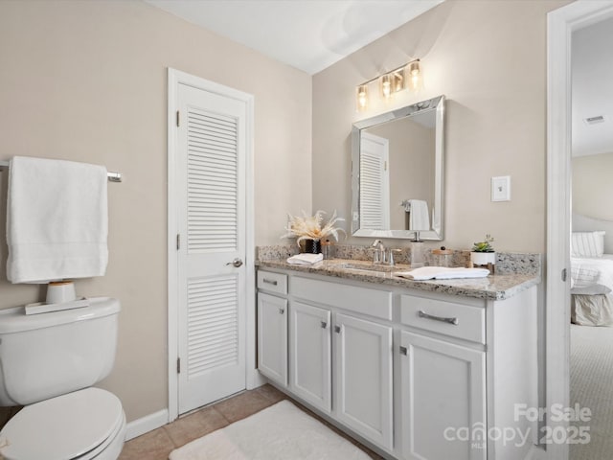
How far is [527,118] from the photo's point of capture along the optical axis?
1584 millimetres

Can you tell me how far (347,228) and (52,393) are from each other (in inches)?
75.2

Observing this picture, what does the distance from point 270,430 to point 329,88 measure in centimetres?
241

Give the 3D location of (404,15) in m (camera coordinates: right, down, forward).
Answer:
(0.60, -1.31, 2.00)

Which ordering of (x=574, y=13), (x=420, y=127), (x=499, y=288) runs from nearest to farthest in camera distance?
(x=499, y=288)
(x=574, y=13)
(x=420, y=127)

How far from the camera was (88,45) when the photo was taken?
1.69 meters

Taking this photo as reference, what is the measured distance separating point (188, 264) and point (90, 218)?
0.61 meters

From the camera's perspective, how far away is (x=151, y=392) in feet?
6.20

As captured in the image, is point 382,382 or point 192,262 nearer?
point 382,382

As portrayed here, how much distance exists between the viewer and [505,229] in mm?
1657

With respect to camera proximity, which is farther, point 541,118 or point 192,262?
point 192,262

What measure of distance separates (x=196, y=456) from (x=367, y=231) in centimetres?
165

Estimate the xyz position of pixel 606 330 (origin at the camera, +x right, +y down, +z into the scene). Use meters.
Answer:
(3.01, 1.00, 3.28)

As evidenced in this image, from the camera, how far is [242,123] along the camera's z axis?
228cm

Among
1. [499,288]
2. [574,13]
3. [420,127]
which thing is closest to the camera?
[499,288]

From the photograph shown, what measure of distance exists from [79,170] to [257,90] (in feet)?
4.33

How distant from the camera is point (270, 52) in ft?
7.88

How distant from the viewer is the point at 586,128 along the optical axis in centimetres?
377

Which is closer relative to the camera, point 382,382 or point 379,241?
point 382,382

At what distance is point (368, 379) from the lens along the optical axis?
5.22 ft

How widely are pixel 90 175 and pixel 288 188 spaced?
135 cm

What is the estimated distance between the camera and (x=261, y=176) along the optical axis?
241 centimetres

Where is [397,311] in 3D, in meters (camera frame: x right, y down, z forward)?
(0.41, 0.37, 1.47)
